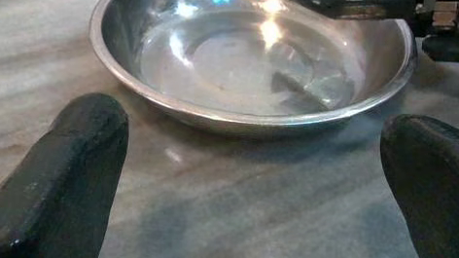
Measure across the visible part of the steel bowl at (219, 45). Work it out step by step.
Real size ≈ 14.3 cm
Edges: (93, 42), (415, 52)
Size in pixels = √((415 - 93)² + (52 - 42)²) = 322 px
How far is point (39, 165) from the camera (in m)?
0.067
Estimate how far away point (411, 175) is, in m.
0.089
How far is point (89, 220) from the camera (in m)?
0.074
